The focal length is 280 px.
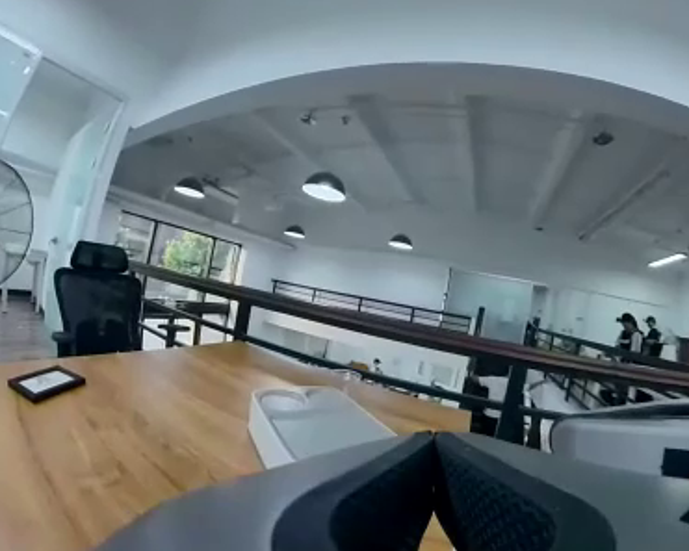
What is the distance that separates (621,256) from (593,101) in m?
5.892

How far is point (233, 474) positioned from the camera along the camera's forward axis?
41.7 cm

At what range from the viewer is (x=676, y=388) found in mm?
485

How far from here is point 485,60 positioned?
996 millimetres

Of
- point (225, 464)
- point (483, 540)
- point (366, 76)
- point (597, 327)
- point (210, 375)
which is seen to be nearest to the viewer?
point (483, 540)

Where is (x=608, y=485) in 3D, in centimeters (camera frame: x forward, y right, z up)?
(3.9, 6.4, -5.5)

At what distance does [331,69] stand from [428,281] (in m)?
5.203

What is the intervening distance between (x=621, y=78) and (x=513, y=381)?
1406 mm

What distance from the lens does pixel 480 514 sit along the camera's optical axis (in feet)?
0.204

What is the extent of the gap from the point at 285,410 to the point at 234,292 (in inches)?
41.44

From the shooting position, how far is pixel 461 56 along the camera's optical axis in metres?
1.051

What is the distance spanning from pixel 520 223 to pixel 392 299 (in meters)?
3.395

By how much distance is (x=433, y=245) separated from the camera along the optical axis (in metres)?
6.063

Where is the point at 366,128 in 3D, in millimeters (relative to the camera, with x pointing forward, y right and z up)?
(3962, 242, 2154)

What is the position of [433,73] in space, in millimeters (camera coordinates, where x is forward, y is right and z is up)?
(1172, 368, 994)

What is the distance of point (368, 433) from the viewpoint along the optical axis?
45.8 centimetres

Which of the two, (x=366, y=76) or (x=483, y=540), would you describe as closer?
(x=483, y=540)

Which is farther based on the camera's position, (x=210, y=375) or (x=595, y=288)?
(x=595, y=288)

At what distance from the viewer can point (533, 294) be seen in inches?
198.55

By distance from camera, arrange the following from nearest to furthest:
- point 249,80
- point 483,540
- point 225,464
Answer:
point 483,540 < point 225,464 < point 249,80

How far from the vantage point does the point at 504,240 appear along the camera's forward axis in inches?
213.61

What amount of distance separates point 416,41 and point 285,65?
0.798 metres

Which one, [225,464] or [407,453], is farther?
[225,464]
